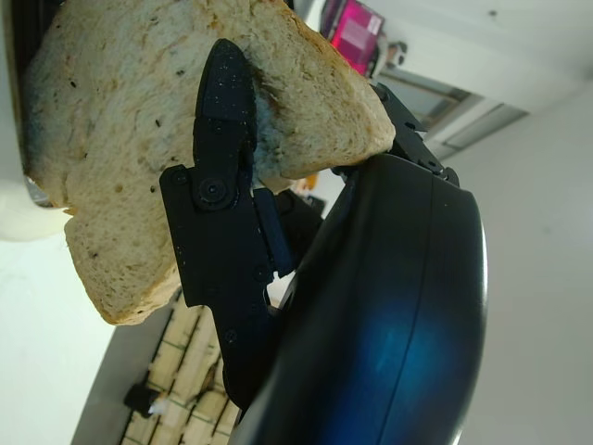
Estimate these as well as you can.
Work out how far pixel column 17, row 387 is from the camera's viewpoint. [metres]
0.360 meters

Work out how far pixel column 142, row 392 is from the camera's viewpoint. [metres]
3.116 meters

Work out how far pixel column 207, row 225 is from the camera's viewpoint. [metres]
0.076 meters

